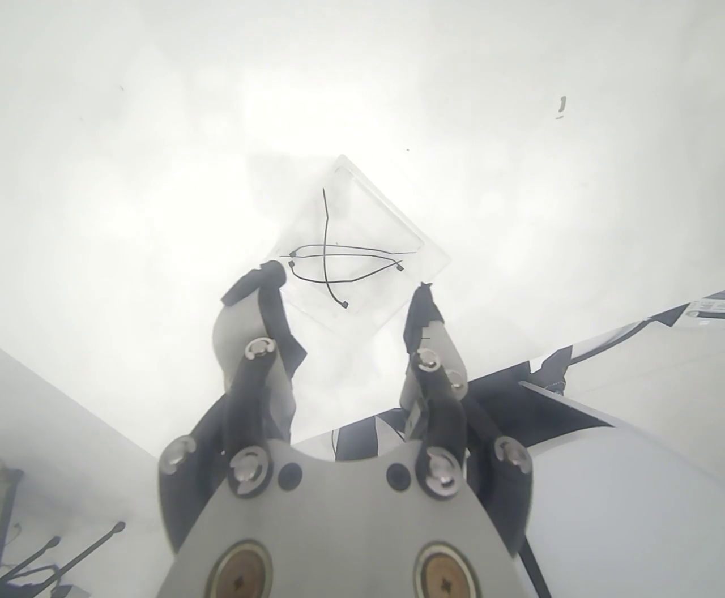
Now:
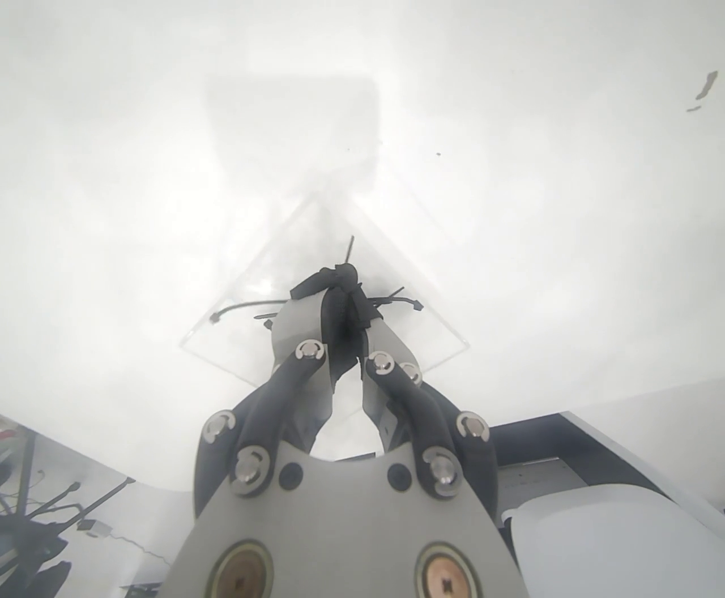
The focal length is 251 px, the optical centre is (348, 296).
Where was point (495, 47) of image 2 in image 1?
[434, 86]
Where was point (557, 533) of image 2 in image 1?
[541, 471]
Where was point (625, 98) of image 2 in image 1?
[516, 112]
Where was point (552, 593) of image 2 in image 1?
[540, 517]
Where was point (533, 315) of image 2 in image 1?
[489, 267]
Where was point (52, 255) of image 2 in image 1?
[139, 230]
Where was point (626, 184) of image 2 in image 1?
[531, 165]
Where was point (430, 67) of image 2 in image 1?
[397, 98]
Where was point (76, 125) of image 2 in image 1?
[176, 137]
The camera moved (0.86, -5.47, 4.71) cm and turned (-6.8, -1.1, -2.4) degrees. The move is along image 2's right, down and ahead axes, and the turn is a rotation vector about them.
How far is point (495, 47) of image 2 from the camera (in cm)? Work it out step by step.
Match in image 1: (434, 86)
Lens distortion: small
Corrected for the turn = (434, 86) rotated by (6.8, 1.1, 2.4) degrees = (461, 32)
Disparity in x = 461 - 495 = -34 px
Pixels from centre = 461 - 348 = 113 px
Depth = (focal length · move right - pixels from centre · move ahead) / disparity = (251 · 0.86 - 113 · 4.71) / (-34) = (215.86 - 532.23) / (-34) = -316.37 / (-34) = 9.3 cm
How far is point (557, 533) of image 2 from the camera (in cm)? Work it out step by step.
Match in image 1: (541, 471)
Lens distortion: small
Corrected for the turn = (541, 471) rotated by (6.8, 1.1, 2.4) degrees = (528, 439)
Disparity in y = 439 - 533 = -94 px
Pixels from centre = 439 - 296 = 143 px
Depth = (focal length · move down - pixels from centre · move ahead) / disparity = (251 · (-5.47) - 143 · 4.71) / (-94) = (-1372.97 - 673.53) / (-94) = -2046.5 / (-94) = 21.8 cm
